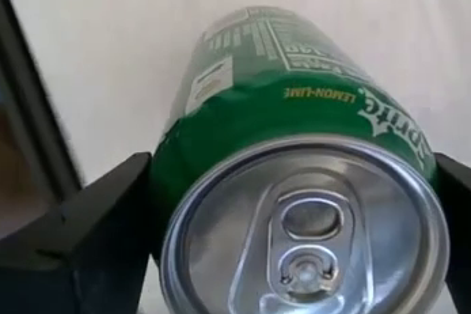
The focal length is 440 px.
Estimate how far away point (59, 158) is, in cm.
23.5
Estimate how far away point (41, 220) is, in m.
0.070
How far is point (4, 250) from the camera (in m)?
0.060
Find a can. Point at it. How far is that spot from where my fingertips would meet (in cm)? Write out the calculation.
Where the fingertips would meet: at (298, 176), depth ≈ 10.9 cm
Can: at (306, 253), depth ≈ 8.5 cm
Ahead = object depth − fingertip depth = 8.5 − 10.9 = -2.4 cm
Right of the fingertips ≈ -0.1 cm
Down from the fingertips ≈ 1.1 cm
Total distance = √(ahead² + right² + down²) = √((-2.4)² + (-0.1)² + 1.1²) = 2.6 cm
